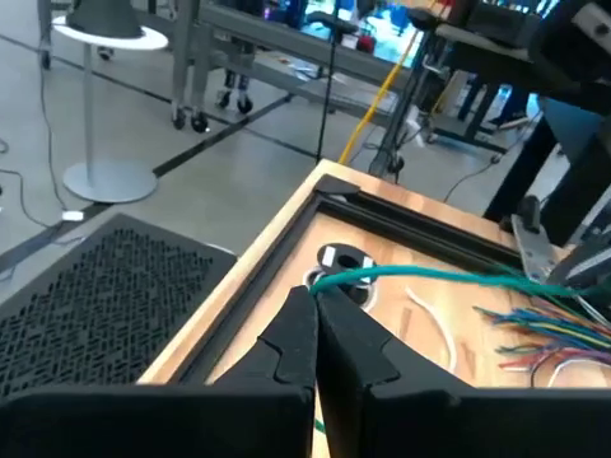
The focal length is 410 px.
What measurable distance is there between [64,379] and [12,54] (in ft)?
10.344

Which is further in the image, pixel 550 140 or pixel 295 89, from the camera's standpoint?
pixel 295 89

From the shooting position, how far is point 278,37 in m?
2.033

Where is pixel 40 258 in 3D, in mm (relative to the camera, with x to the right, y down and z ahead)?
(-896, 101, 1323)

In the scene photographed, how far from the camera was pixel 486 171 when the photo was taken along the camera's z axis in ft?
10.193

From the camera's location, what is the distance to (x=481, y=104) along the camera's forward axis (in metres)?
3.287

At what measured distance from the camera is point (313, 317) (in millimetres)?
84

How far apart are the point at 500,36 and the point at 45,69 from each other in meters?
2.892

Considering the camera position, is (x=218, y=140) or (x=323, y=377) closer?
(x=323, y=377)

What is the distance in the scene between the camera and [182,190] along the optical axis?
1.879 metres

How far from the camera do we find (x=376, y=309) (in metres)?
0.442

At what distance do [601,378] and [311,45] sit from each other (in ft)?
6.146

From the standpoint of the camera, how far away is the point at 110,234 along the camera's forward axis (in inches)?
27.11

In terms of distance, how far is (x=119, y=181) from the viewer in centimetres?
176.6

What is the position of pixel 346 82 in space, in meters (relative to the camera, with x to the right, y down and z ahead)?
(0.226, -0.820, 2.325)

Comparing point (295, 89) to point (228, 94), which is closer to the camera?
point (295, 89)

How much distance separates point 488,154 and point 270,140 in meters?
1.893

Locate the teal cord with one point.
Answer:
(329, 283)
